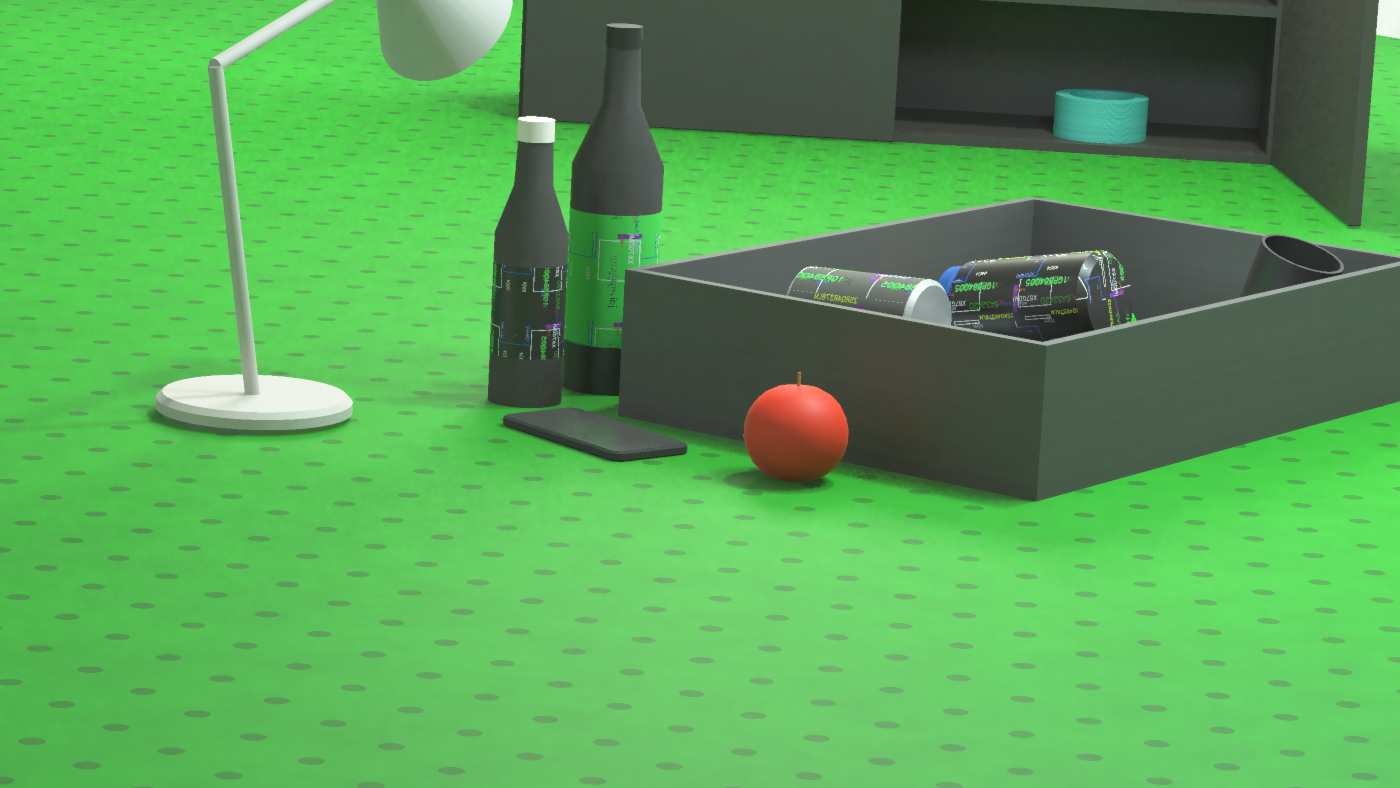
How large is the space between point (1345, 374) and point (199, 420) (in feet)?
3.172

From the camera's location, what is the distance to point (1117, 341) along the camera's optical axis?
3521 millimetres

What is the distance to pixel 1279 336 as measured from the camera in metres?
3.727

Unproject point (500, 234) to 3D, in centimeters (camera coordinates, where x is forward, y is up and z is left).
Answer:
(369.1, 12.8, 16.0)

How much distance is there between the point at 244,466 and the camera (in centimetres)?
344.4

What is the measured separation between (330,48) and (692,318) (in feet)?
7.474

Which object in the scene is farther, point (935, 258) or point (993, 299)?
point (935, 258)

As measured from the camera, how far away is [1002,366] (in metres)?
3.465

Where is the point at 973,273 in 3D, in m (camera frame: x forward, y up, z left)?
(3.691, 0.097, -0.220)

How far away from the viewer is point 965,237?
13.285ft

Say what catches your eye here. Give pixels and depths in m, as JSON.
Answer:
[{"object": "jar", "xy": [1040, 295], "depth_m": 3.639}, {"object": "phone", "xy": [595, 434], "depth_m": 3.580}]

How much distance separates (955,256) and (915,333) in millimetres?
540

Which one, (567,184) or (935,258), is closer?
(935,258)

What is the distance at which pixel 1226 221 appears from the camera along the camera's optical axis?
4827 millimetres

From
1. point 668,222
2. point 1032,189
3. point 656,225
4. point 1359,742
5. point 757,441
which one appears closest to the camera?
point 1359,742

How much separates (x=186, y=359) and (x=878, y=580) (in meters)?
0.859

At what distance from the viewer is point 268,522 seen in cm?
327.1

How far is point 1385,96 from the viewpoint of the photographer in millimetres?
5894
